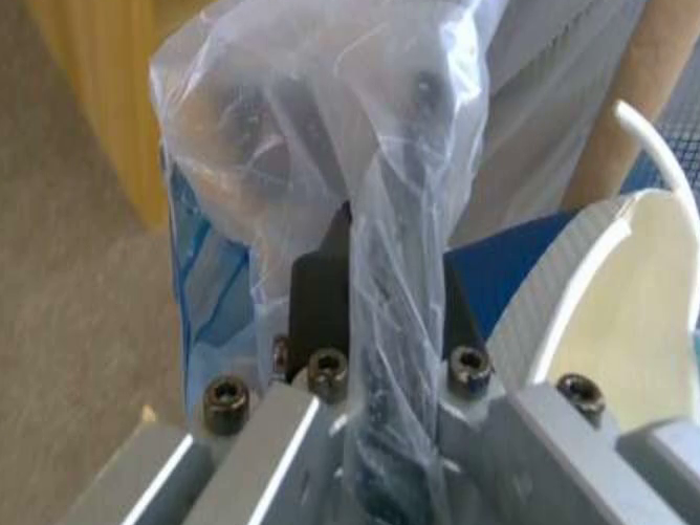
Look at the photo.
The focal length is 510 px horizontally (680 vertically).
| camera range to the spot at pixel (117, 366) | 50.1 centimeters. |
| the spot at pixel (122, 316) to the spot at pixel (134, 57) dist | 21.0 centimeters. |
| farther object (the spot at pixel (134, 57) | the spot at pixel (122, 316)) | The spot at pixel (122, 316). |
| closer: the spot at pixel (96, 276) or the spot at pixel (109, 41) | The spot at pixel (109, 41). |
| depth of the spot at pixel (67, 130) | 59.1 centimeters. |
| the spot at pixel (95, 11) depth estimate | 44.8 centimeters. |
